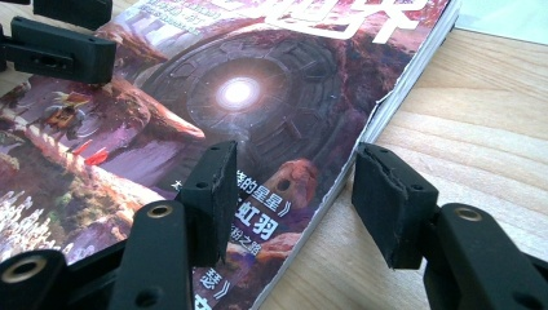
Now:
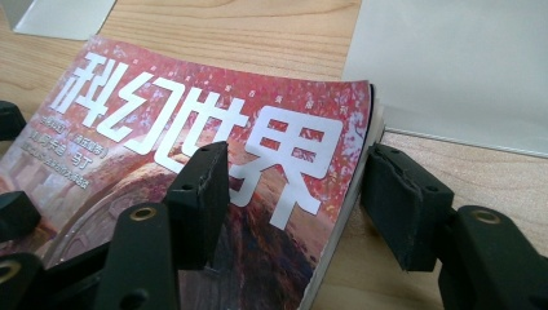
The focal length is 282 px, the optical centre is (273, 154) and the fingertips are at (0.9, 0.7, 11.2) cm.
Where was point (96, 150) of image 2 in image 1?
[209, 14]
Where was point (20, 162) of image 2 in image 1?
[137, 16]
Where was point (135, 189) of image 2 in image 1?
[245, 37]
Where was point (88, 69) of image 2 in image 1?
out of view
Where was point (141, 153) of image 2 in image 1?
[252, 17]
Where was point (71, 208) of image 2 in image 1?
[183, 46]
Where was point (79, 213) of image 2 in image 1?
[190, 49]
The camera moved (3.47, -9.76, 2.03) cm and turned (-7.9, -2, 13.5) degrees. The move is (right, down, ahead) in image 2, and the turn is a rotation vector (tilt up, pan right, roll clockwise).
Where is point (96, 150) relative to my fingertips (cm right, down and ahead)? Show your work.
Same point in image 1: (209, 14)
Lens distortion: small
Corrected for the turn = (209, 14) rotated by (7.9, 2, -13.5) degrees = (177, -17)
Shift in y = -17 - 150 = -167 px
Pixels from centre = -17 - 154 = -171 px
Depth = (focal length · move down - pixels from centre · move ahead) / shift = (282 · (-9.76) - (-171) · 2.03) / (-167) = (-2752.32 - (-347.13)) / (-167) = -2405.19 / (-167) = 14.4 cm
Right of the camera = (x - centre x) · depth / focal length = (96 - 273) · 14.4 / 282 = -9.0 cm
Down from the camera = (y - centre y) · depth / focal length = (150 - 154) · 14.4 / 282 = -0.2 cm
From the fingertips = (right, down, depth) - fingertips = (-9.0, -0.2, 14.4) - (0.9, 0.7, 11.2) = (-9.9, -0.9, 3.2) cm
Would closing now pinch that exact spot? no
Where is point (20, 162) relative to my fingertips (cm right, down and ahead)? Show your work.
Same point in image 1: (137, 16)
Lens distortion: small
Corrected for the turn = (137, 16) rotated by (7.9, 2, -13.5) degrees = (105, 5)
Shift in y = 5 - 162 = -157 px
Pixels from centre = 5 - 154 = -149 px
Depth = (focal length · move down - pixels from centre · move ahead) / shift = (282 · (-9.76) - (-149) · 2.03) / (-157) = (-2752.32 - (-302.47)) / (-157) = -2449.85 / (-157) = 15.6 cm
Right of the camera ≈ -14.2 cm
Down from the camera ≈ 0.4 cm
From the fingertips = (right, down, depth) - fingertips = (-14.2, 0.4, 15.6) - (0.9, 0.7, 11.2) = (-15.1, -0.3, 4.4) cm
Would closing now pinch that exact spot? no
